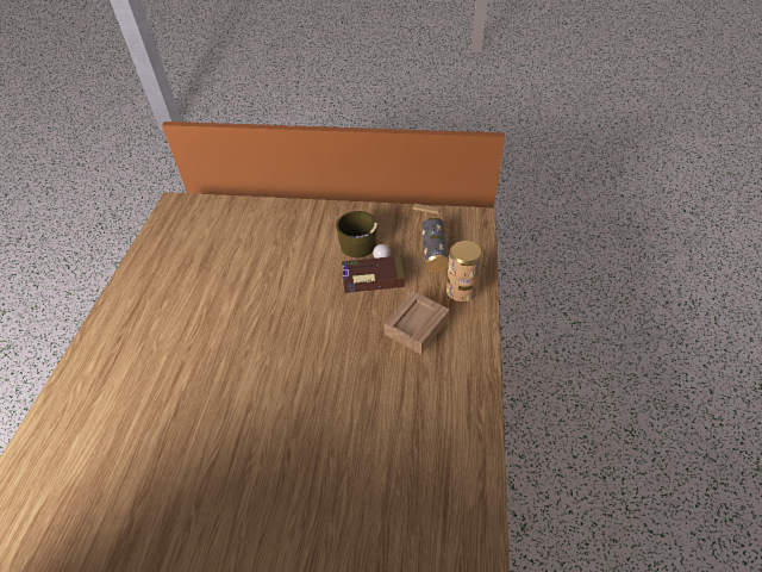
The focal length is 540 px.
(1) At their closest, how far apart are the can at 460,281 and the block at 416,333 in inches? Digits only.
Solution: 1.9
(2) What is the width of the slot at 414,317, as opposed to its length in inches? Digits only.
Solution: 1.7
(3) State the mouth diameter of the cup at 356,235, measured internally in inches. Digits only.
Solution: 3.3
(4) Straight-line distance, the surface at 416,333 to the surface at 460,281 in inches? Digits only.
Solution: 5.6
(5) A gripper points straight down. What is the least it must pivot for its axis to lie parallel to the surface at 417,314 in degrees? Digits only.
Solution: 90
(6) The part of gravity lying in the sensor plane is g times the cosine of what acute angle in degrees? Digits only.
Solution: 48
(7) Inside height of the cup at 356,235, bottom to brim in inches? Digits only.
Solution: 2.5
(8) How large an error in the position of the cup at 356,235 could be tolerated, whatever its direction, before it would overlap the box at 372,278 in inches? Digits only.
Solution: 1.3
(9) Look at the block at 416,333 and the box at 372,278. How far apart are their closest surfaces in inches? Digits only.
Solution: 1.8
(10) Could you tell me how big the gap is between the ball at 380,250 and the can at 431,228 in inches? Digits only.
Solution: 2.9
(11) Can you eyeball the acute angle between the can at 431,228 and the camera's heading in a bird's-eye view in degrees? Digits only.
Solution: 1
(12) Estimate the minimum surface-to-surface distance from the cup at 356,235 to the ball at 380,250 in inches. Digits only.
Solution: 0.4
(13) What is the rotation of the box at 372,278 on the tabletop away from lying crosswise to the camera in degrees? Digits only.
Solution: 6
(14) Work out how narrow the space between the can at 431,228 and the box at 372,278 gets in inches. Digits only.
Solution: 2.0
